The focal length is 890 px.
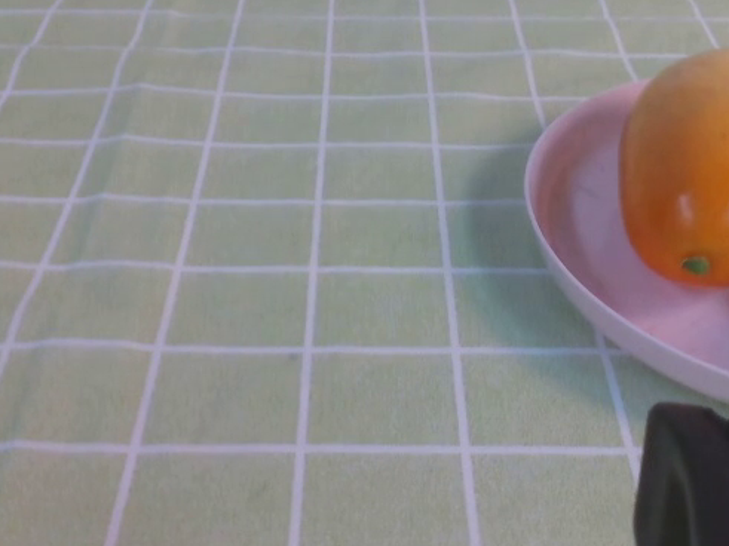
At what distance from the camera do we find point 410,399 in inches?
10.91

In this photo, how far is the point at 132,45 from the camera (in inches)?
17.71

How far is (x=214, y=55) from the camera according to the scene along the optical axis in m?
0.44

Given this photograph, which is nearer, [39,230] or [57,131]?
[39,230]

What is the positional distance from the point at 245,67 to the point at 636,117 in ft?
0.65

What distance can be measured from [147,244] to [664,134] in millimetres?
186

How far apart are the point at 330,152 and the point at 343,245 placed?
0.06m

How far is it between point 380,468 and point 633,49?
0.908 ft

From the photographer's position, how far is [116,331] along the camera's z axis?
0.988 feet

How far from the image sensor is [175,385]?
11.14 inches

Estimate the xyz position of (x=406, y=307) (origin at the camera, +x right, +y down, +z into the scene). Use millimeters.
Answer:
(14, 12, 307)

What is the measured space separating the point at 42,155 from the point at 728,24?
33.7 centimetres

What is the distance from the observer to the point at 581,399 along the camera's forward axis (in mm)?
276

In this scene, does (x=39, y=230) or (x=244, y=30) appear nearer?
(x=39, y=230)

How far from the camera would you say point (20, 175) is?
1.208 ft

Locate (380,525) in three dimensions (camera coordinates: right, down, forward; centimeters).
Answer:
(0.4, 6.9, 24.4)

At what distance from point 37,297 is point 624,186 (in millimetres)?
204

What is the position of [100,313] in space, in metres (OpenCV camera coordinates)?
(-0.090, 0.014, 0.307)

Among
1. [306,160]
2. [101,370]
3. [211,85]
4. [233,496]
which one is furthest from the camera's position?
[211,85]

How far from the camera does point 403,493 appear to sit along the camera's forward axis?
252mm

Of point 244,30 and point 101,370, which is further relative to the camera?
point 244,30

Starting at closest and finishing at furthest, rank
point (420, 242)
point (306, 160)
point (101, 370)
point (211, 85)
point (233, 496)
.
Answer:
point (233, 496) → point (101, 370) → point (420, 242) → point (306, 160) → point (211, 85)

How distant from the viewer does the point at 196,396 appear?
10.99 inches
